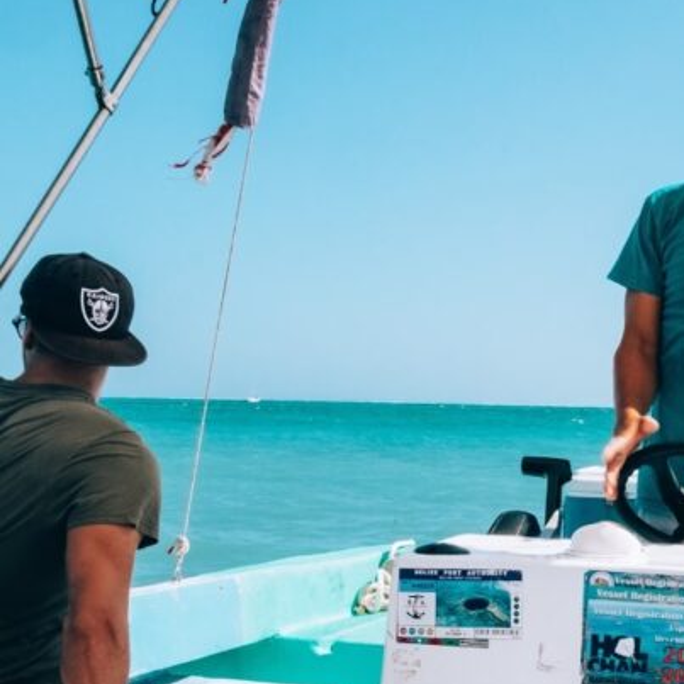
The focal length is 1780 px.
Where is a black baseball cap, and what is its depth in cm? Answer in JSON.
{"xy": [82, 311], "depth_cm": 253.4}
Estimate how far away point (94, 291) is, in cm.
254.5
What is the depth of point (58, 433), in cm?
244.6
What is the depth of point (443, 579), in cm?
232.5
